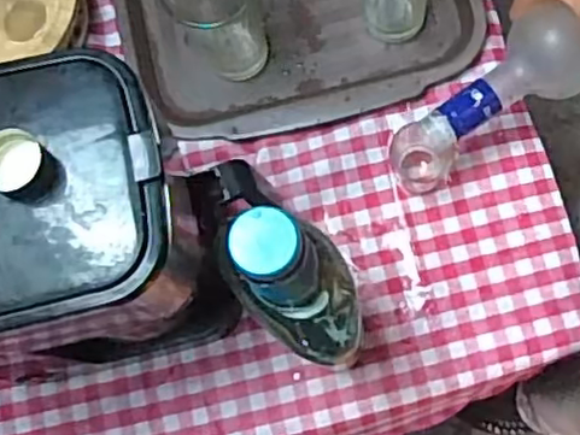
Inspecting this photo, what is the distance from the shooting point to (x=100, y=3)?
0.670m

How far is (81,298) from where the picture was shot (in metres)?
0.362

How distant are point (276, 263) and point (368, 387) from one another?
293mm

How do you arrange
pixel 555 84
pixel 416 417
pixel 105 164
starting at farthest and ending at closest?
pixel 416 417
pixel 555 84
pixel 105 164

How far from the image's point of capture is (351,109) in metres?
0.610

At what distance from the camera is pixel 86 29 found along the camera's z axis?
0.666 m

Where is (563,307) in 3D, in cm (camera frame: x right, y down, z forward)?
(21.2, 7.0, 57.1)

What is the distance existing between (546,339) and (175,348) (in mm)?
288

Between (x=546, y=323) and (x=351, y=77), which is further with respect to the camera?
(x=351, y=77)

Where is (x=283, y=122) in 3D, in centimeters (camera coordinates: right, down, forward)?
(-0.5, -7.8, 61.7)

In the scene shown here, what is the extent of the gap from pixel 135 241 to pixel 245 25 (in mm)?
327

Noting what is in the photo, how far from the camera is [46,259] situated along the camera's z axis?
365mm

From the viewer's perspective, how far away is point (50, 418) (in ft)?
1.952

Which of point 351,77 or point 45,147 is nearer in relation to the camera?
point 45,147

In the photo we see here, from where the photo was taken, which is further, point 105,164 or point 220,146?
point 220,146

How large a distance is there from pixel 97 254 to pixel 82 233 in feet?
0.041

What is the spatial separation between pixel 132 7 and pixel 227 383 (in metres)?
0.333

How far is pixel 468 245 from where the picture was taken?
1.936 ft

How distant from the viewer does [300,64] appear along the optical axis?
639 mm

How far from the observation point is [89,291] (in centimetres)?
36.0

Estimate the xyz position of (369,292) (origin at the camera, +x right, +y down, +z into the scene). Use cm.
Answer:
(6.3, 5.9, 59.1)

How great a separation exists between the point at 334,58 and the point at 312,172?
103mm

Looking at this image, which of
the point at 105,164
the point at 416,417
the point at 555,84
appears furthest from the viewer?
the point at 416,417
